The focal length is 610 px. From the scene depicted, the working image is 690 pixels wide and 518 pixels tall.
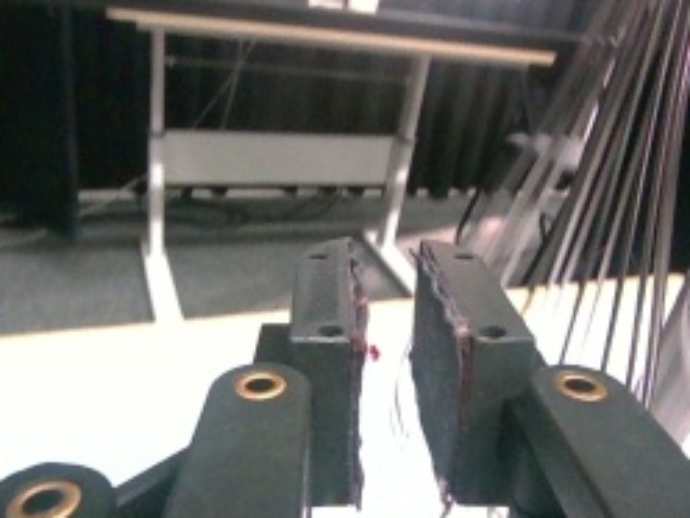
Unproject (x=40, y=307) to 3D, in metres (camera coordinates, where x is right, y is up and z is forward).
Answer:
(-0.776, -0.124, 1.509)

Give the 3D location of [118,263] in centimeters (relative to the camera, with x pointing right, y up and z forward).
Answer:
(-66.8, -1.3, 175.9)

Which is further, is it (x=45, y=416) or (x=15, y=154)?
(x=15, y=154)

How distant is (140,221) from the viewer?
2.017m

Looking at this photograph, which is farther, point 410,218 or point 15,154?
point 410,218

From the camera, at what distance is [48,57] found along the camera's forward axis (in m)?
1.409

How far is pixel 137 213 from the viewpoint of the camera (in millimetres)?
2071

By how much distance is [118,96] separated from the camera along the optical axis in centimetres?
189.4

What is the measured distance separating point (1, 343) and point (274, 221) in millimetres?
1738

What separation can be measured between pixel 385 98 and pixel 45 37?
3.513ft

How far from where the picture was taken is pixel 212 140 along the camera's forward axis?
5.400 ft

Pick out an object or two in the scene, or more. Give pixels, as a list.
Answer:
- whisk wires (607,148)

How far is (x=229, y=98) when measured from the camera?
6.197ft

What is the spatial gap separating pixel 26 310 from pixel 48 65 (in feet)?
1.973

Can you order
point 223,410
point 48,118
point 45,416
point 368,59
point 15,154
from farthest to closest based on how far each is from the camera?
point 368,59 → point 15,154 → point 48,118 → point 45,416 → point 223,410

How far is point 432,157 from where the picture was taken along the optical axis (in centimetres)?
225.7

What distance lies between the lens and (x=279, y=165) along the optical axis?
1.736 metres

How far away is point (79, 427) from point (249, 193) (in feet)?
6.567
